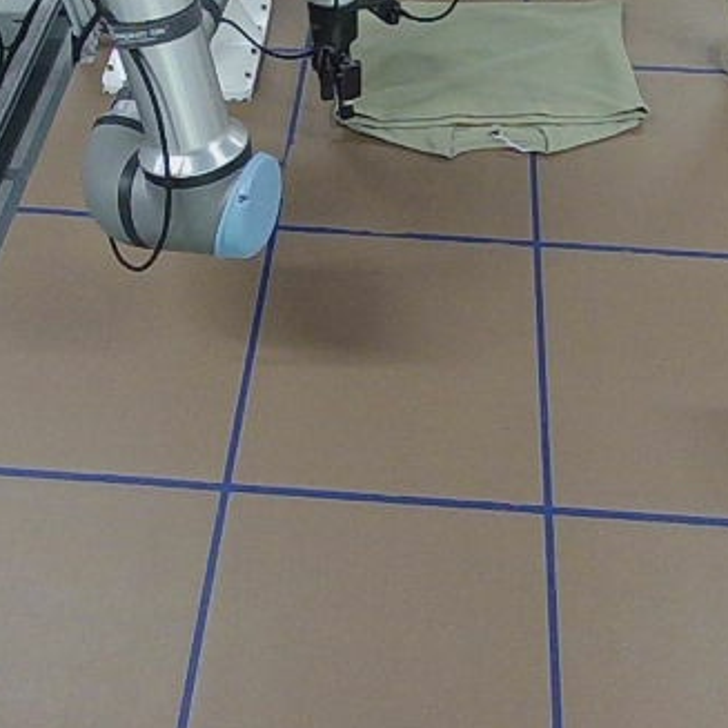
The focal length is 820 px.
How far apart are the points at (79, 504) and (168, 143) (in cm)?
48.5
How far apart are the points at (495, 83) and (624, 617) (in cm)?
87.0
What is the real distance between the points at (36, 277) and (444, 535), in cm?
68.6
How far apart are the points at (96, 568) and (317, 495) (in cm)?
26.9
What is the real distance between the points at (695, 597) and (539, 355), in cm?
34.8
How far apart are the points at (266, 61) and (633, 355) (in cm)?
80.0
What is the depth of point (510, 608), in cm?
93.9
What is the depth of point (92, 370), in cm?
111.4
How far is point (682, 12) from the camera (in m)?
1.551
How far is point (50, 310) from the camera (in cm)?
116.4
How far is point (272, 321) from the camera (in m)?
1.156
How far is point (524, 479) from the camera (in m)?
1.028
